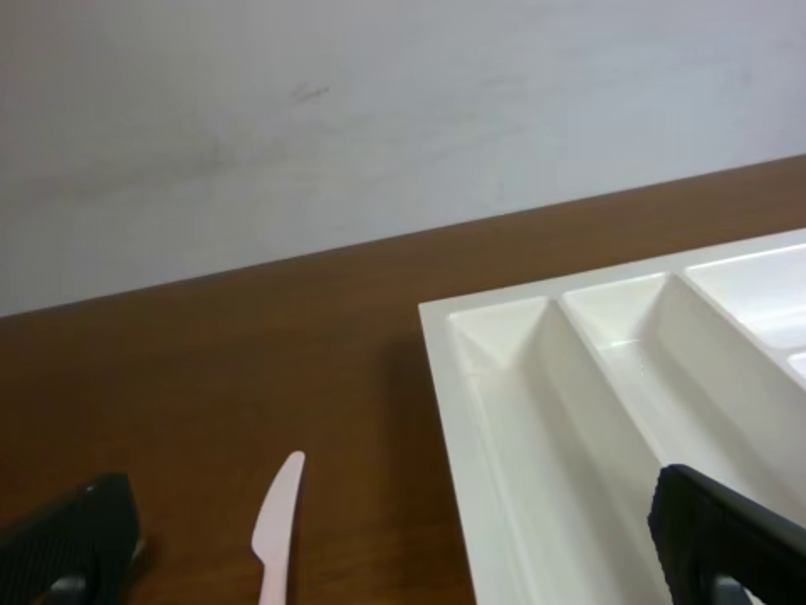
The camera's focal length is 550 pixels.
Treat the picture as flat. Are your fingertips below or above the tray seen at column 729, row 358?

below

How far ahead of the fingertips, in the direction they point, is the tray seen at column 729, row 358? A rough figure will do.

20 cm

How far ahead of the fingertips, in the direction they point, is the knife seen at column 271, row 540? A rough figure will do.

14 cm

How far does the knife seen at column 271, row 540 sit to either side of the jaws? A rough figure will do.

7 cm to the left

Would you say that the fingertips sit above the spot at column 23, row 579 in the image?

yes

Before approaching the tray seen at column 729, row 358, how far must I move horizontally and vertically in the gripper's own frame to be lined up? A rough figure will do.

19 cm to the right, then 9 cm down

